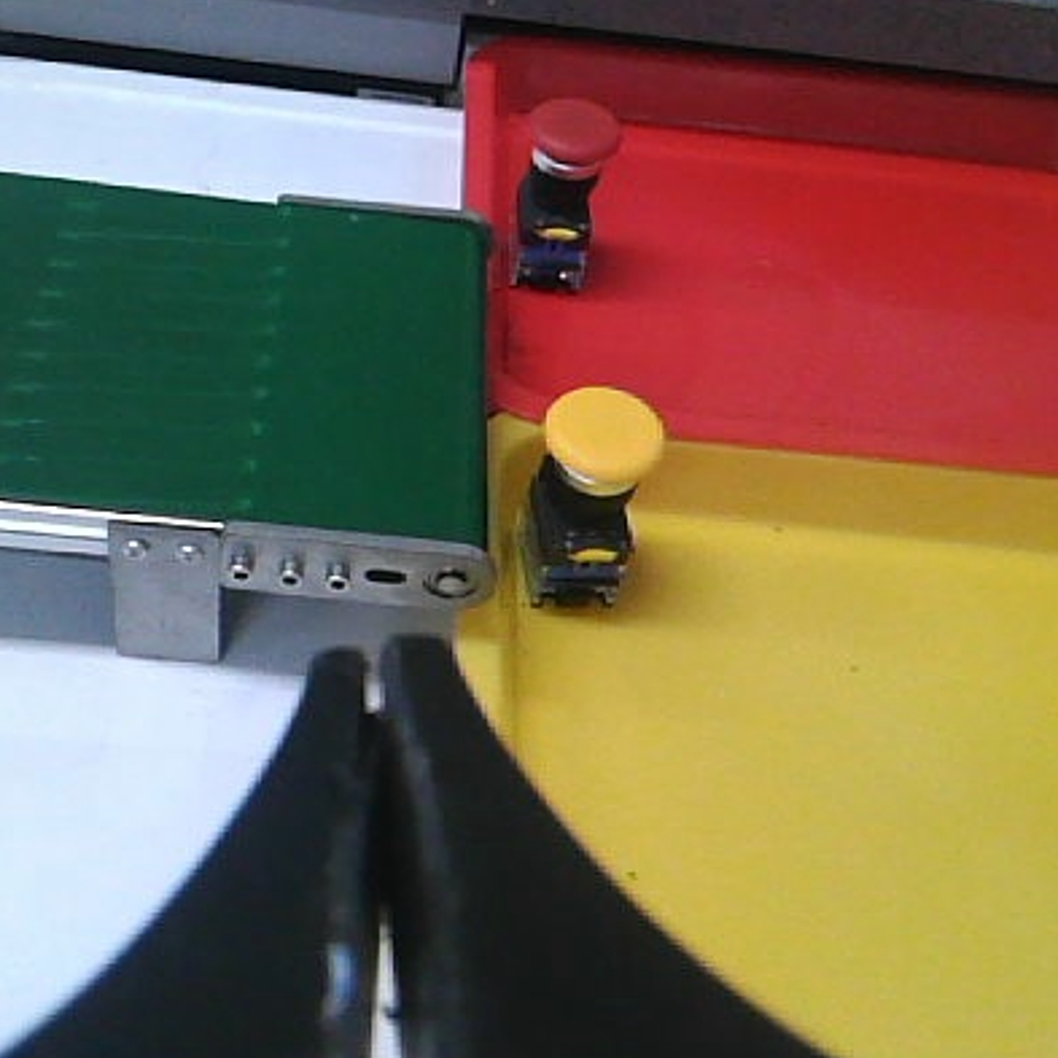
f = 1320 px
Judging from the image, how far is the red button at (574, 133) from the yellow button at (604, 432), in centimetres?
15.7 centimetres
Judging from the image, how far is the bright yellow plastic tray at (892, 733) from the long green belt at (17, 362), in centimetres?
30.4 centimetres
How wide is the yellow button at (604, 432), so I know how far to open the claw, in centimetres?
3.6 centimetres
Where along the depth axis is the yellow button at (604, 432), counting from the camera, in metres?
0.410 metres
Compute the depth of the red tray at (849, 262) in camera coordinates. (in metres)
0.593 metres
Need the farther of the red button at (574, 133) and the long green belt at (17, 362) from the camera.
The red button
